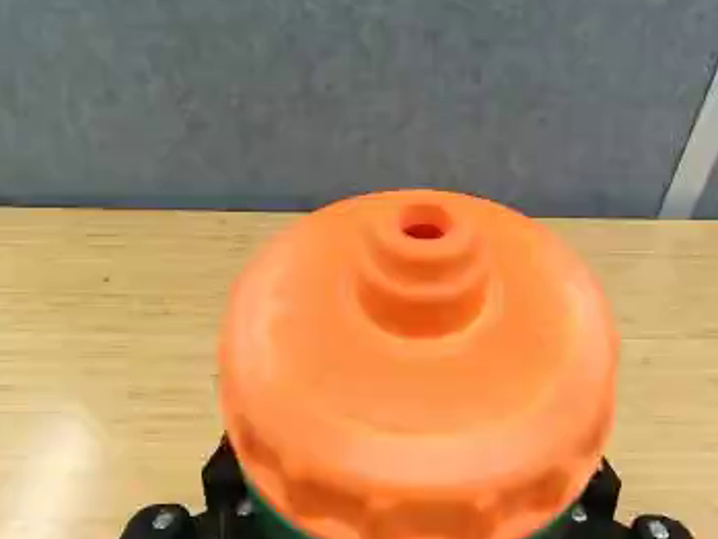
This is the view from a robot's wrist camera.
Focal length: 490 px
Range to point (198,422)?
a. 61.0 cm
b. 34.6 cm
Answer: b
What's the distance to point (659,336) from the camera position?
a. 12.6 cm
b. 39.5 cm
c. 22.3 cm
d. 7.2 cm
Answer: b
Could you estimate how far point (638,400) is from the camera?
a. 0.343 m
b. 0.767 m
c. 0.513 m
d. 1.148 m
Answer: a
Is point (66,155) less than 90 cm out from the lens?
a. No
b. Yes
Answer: b
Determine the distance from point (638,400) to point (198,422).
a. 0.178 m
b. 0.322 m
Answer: b
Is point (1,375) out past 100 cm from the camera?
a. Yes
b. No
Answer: b
